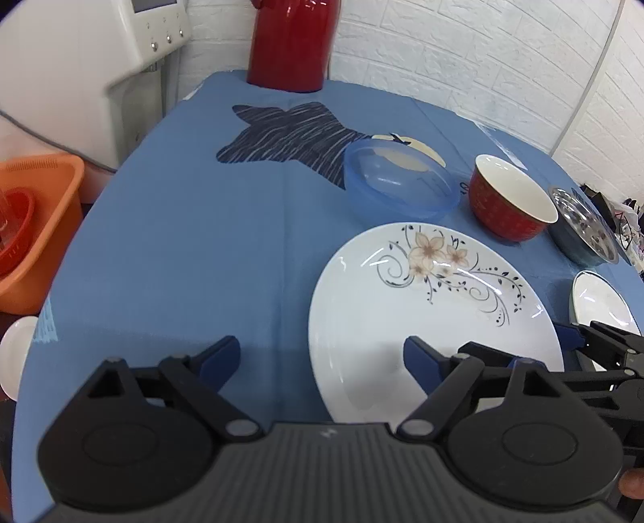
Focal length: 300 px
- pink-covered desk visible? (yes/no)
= No.
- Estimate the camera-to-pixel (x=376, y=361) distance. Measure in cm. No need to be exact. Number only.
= 17
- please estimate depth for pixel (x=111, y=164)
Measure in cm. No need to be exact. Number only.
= 37
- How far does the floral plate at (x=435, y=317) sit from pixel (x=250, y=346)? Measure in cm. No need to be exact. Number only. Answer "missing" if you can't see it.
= 12
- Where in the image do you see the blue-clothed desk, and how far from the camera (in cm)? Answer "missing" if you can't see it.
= (x=181, y=241), 19 centimeters
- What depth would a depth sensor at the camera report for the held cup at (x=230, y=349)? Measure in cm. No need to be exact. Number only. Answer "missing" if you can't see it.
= missing
